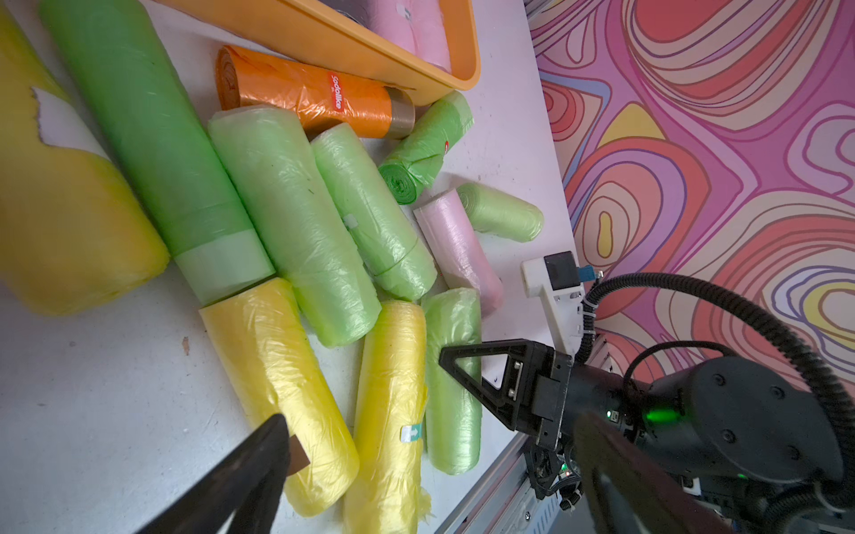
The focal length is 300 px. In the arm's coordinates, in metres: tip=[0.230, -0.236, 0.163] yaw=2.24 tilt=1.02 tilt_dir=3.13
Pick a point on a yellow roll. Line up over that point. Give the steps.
Yellow roll: at (286, 380)
Going straight down, the gripper lands at: (291, 394)
Offset right in the picture: about -0.004 m
Offset up in the picture: about 0.008 m
Picture right, in the arm's axes = (cos(yaw), sin(yaw)) = (cos(2.24), sin(2.24)) = (-0.620, 0.784)
Picture up, in the arm's axes = (-sin(yaw), cos(yaw)) = (-0.784, -0.620)
Move = offset right * picture right + offset up * picture up = -0.004 * (-0.620, 0.784) + 0.008 * (-0.784, -0.620) = (-0.004, -0.008) m
Target = tip + move = (0.230, -0.236) + (-0.004, -0.008) = (0.226, -0.244) m
Length of the move = sqrt((-0.004)^2 + (-0.008)^2) = 0.009 m
Lined up before moving (within 0.02 m)? 0.009 < 0.02, so yes
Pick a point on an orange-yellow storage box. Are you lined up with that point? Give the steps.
Orange-yellow storage box: at (323, 41)
Going straight down, the gripper lands at: (291, 394)
Offset right in the picture: about -0.008 m (measured in the arm's xy plane; from this camera angle, the point appears right of the landing spot)
Offset up in the picture: about 0.218 m
Picture right, in the arm's axes = (cos(yaw), sin(yaw)) = (cos(2.24), sin(2.24)) = (-0.620, 0.784)
Picture up, in the arm's axes = (-sin(yaw), cos(yaw)) = (-0.784, -0.620)
Move = offset right * picture right + offset up * picture up = -0.008 * (-0.620, 0.784) + 0.218 * (-0.784, -0.620) = (-0.166, -0.141) m
Target = tip + move = (0.230, -0.236) + (-0.166, -0.141) = (0.064, -0.377) m
Length of the move = sqrt((-0.166)^2 + (-0.141)^2) = 0.218 m
Lined up (within 0.02 m)? 0.218 >= 0.02, so no
